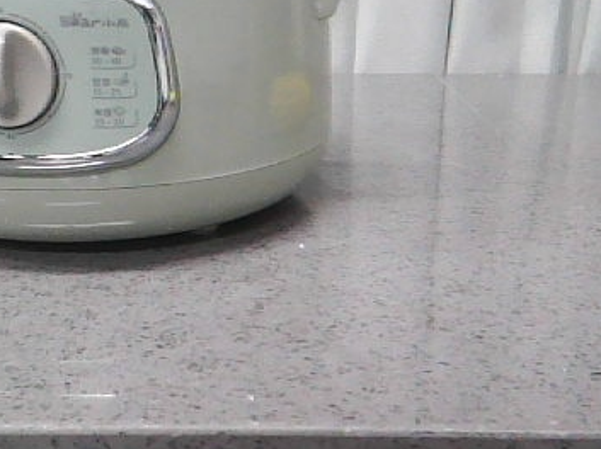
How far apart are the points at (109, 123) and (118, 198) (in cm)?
3.3
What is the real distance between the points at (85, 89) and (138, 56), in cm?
2.4
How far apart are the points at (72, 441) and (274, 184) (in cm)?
17.7
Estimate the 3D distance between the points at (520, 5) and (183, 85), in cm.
59.7
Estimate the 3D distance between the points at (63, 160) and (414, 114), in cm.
58.0
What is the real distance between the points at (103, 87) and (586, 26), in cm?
65.5
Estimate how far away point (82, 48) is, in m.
0.32
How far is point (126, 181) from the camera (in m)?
0.34
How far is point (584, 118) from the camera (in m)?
0.85
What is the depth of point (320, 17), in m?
0.39
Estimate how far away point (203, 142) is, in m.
0.35
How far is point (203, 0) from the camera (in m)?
0.33
